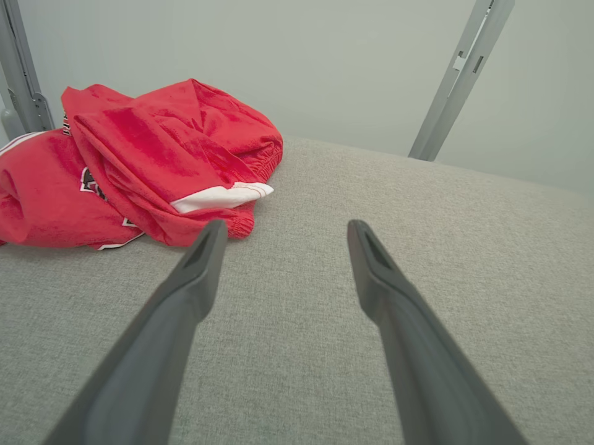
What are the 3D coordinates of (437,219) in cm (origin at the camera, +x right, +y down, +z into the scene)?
(15.7, -0.4, 34.7)

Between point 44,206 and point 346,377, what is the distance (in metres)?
0.240

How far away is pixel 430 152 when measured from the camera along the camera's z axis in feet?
2.645

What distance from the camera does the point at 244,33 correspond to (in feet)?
2.076

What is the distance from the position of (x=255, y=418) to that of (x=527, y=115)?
2.899 feet

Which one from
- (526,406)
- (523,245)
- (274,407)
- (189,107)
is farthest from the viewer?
(523,245)

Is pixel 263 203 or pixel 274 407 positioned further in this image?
pixel 263 203

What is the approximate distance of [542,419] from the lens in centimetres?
20.7

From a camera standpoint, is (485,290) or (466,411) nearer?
(466,411)

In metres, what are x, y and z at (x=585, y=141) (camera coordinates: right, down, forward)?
(0.726, -0.204, 0.770)

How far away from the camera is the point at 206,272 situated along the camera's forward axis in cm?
8.0

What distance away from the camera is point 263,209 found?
0.303m

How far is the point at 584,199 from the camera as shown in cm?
49.8

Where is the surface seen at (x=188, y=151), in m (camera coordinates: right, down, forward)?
(-0.098, -0.064, 0.266)

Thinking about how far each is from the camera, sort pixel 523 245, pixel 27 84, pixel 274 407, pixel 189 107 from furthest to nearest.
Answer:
pixel 27 84, pixel 523 245, pixel 189 107, pixel 274 407

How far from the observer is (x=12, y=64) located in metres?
0.600

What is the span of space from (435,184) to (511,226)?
102mm

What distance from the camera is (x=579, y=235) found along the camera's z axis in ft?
1.275

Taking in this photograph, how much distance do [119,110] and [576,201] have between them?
643 millimetres

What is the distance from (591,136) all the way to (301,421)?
39.04 inches

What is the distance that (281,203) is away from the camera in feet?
1.038

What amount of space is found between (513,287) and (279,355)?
0.227 metres

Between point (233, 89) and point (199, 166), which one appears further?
point (233, 89)
